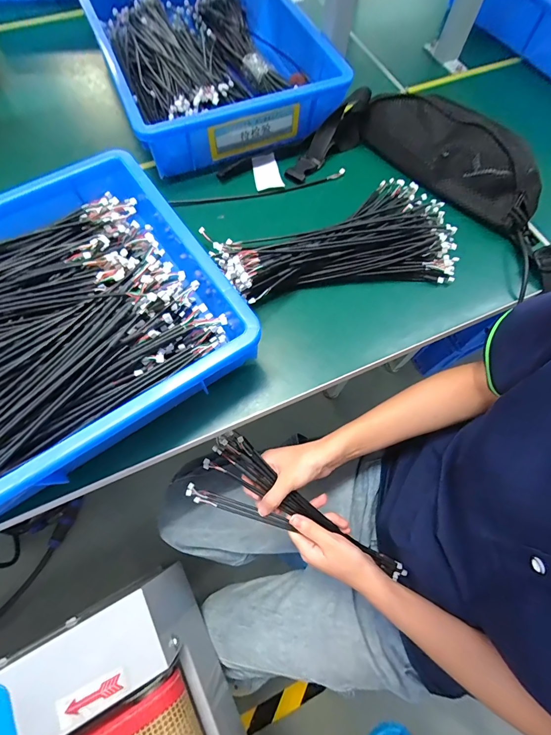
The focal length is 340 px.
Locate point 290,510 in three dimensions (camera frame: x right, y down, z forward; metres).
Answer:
(0.018, 0.174, 0.409)

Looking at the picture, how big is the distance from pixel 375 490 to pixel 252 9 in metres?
0.857

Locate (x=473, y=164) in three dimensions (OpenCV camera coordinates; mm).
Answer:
(253, -260, 431)

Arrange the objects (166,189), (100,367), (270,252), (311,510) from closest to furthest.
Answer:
(100,367)
(270,252)
(311,510)
(166,189)

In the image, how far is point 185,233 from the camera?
0.337 metres

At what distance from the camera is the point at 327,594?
19.31 inches

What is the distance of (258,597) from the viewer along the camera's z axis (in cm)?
53.3

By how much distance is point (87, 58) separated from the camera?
2.031ft

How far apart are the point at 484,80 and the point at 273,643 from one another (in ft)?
3.349

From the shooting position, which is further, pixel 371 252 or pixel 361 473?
pixel 361 473

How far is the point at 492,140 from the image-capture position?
1.375 ft

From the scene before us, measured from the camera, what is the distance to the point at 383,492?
46.9cm

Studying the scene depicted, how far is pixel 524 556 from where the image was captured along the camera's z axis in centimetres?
27.3

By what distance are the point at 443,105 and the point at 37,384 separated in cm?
58.7

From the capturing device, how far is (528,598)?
0.273 metres

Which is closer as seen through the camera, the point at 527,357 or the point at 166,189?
the point at 527,357

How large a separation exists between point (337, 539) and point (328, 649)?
7.65 inches

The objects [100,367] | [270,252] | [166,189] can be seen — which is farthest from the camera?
[166,189]

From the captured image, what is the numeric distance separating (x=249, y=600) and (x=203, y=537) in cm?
14.0

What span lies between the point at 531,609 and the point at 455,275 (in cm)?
33.3

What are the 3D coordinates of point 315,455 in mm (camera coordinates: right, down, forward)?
(48, 106, 402)

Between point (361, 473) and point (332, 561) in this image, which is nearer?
point (332, 561)

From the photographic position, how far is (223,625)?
517mm
